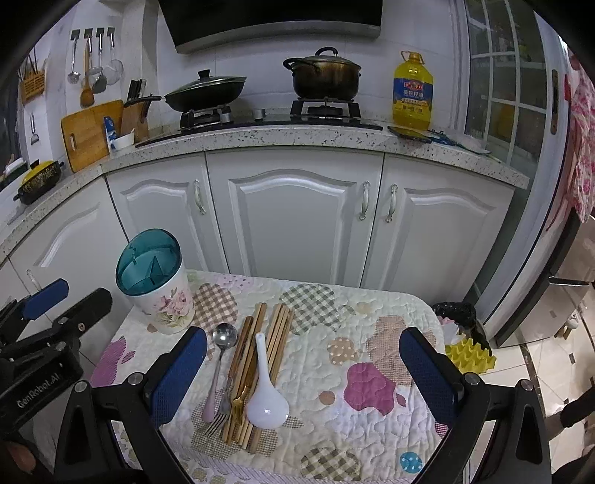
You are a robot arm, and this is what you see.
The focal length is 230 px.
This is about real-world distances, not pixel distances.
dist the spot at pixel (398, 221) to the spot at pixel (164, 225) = 73.6 cm
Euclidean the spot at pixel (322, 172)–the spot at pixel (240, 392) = 48.7 cm
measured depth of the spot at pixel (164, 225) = 67.5 cm
